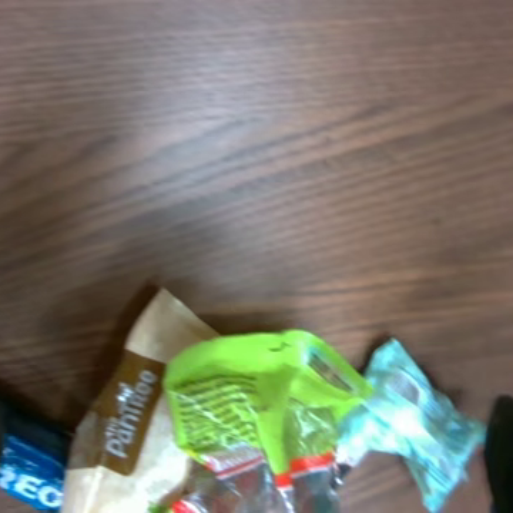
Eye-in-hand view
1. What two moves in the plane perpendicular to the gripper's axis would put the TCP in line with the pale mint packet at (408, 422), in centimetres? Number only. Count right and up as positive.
[+12.1, -17.4]
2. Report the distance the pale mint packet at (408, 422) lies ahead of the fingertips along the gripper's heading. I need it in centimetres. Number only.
16.9
